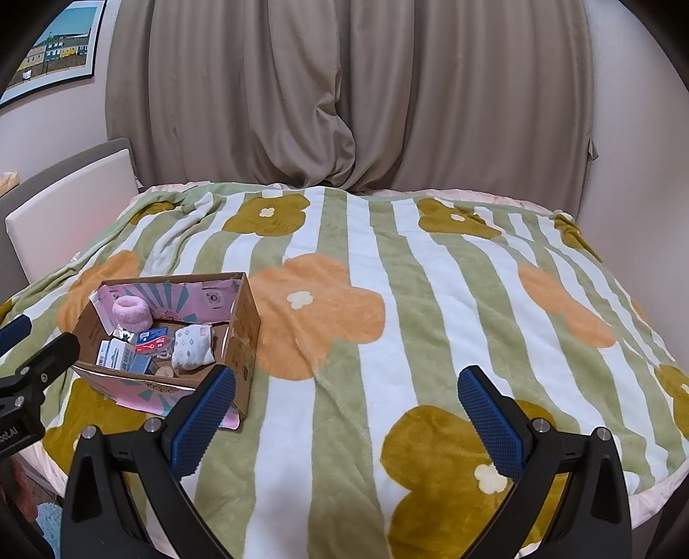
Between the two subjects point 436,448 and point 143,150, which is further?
point 143,150

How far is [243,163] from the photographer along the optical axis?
93.9cm

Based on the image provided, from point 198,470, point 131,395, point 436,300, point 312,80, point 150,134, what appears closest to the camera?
point 198,470

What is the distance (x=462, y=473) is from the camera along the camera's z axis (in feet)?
0.677

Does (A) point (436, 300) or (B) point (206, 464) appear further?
(A) point (436, 300)

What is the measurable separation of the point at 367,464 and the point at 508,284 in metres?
0.378

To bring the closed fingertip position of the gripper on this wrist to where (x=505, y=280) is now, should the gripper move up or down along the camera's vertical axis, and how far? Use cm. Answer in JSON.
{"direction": "up", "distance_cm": 6.1}

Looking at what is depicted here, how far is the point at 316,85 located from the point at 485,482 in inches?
41.79

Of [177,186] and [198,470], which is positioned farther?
[177,186]

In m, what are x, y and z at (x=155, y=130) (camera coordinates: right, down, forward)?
(-0.853, -0.741, 0.788)

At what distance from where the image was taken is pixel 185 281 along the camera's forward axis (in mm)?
334

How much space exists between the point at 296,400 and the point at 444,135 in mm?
1024

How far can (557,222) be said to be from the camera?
0.722 meters

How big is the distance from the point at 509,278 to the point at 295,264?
1.362 ft

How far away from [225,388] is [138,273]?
617 mm

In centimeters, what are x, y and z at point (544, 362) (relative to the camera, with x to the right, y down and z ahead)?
(31.8, 11.0, 32.2)

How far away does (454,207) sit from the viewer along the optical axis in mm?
787

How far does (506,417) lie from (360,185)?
958 millimetres

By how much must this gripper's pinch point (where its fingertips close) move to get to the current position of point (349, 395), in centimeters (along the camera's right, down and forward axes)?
(0.6, 9.4, 19.1)

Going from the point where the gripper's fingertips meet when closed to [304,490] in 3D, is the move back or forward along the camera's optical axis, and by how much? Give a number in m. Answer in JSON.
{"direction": "forward", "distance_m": 0.090}

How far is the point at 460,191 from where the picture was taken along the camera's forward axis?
2.885 feet

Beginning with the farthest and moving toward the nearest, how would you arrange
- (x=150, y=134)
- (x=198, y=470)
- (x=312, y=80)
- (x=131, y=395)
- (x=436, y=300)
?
(x=150, y=134) > (x=312, y=80) > (x=436, y=300) > (x=131, y=395) > (x=198, y=470)

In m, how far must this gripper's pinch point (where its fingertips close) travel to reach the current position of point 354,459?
0.193

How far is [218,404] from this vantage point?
0.088 meters

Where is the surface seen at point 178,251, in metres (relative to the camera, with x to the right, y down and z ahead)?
(-0.428, -0.109, 0.582)

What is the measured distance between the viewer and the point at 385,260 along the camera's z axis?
53.5 cm

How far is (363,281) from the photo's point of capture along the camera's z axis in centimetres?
47.3
